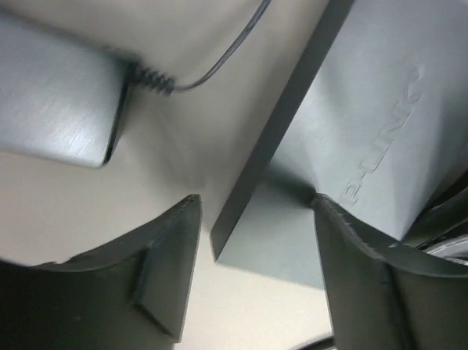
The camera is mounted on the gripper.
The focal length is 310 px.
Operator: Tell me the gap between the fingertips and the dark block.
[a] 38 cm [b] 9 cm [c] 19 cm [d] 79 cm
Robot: b
